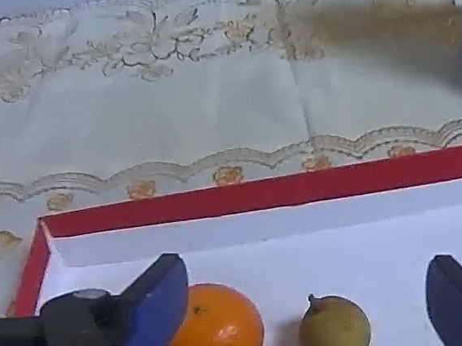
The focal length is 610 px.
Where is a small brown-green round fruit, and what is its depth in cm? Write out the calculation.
Location: (331, 333)
Endpoints: (301, 322), (368, 345)
Apparent size = √((368 - 301)² + (345 - 322)²) = 71 px
True size ≈ 2.9 cm
Depth = focal length · true size / apparent size = 610 · 2.9 / 71 = 24.9 cm
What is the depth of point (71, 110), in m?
0.44
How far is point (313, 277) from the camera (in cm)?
28.5
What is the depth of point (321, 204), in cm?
30.5
